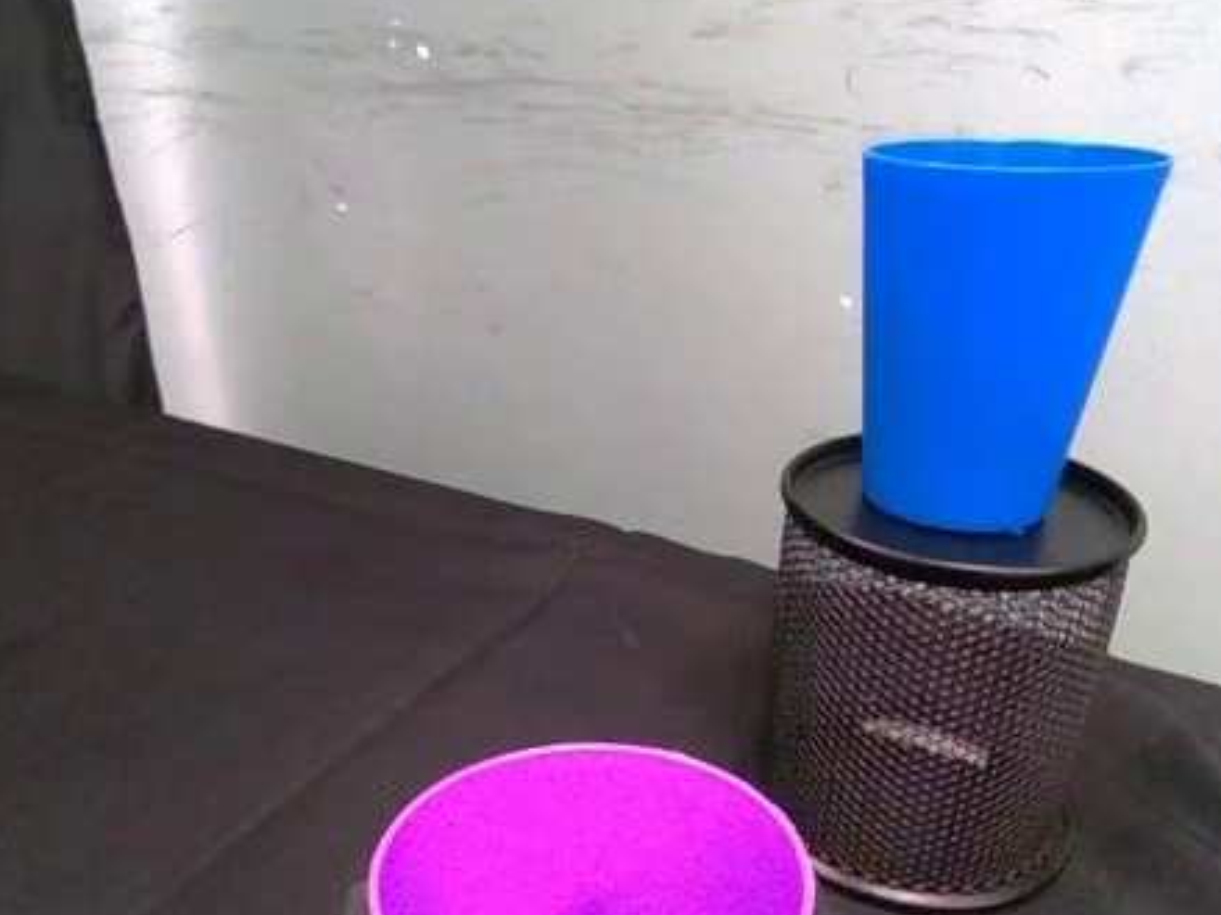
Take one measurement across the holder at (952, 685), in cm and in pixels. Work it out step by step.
Real span: about 7.3 cm
Edges: (777, 658), (1088, 697)
Span in the image = sqrt((1088 - 777)^2 + (697 - 658)^2) = 313 px
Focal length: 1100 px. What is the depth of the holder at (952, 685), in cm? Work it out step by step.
Distance from the camera = focal length * real span / span in the image = 1100 * 7.3 / 313 = 25.7 cm
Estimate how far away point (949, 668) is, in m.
0.246
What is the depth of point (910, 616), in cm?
24.5
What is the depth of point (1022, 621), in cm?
23.8
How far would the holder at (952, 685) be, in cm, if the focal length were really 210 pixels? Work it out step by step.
Distance from the camera = focal length * real span / span in the image = 210 * 7.3 / 313 = 4.9 cm
